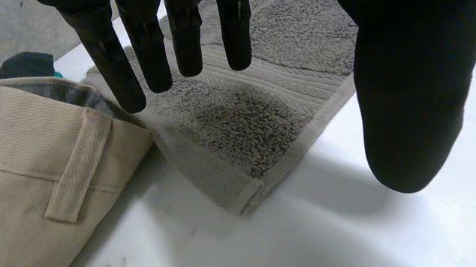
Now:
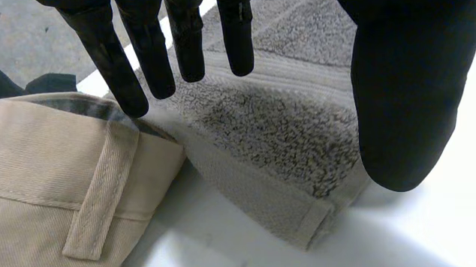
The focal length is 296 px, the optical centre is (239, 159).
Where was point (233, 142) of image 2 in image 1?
[196, 128]
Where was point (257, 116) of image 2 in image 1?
[218, 107]
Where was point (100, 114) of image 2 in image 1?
[78, 98]
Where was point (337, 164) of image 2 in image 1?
[272, 151]
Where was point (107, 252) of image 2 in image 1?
[83, 216]
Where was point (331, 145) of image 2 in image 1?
[270, 136]
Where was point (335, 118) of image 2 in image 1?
[276, 113]
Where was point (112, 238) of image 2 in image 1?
[87, 205]
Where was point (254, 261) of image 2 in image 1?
[202, 225]
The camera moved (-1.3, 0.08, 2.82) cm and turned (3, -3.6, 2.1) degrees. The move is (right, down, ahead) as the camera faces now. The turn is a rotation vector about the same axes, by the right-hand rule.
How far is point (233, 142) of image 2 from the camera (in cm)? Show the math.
Match in image 1: (196, 128)
Lens distortion: small
Corrected for the turn = (196, 128) rotated by (-3, 3.6, -2.1) degrees = (214, 145)
Shift in x = 214 − 233 = -19 px
Pixels from centre = 214 − 239 = -25 px
Depth = (focal length × move right − pixels from centre × move ahead) ÷ shift = (296 × (-1.3) − (-25) × 2.82) ÷ (-19) = (-384.8 − (-70.5)) ÷ (-19) = -314.3 ÷ (-19) = 16.5 cm
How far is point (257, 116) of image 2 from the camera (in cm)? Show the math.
Match in image 1: (218, 107)
Lens distortion: small
Corrected for the turn = (218, 107) rotated by (-3, 3.6, -2.1) degrees = (235, 123)
Shift in x = 235 − 257 = -22 px
Pixels from centre = 235 − 239 = -4 px
Depth = (focal length × move right − pixels from centre × move ahead) ÷ shift = (296 × (-1.3) − (-4) × 2.82) ÷ (-22) = (-384.8 − (-11.28)) ÷ (-22) = -373.52 ÷ (-22) = 17.0 cm
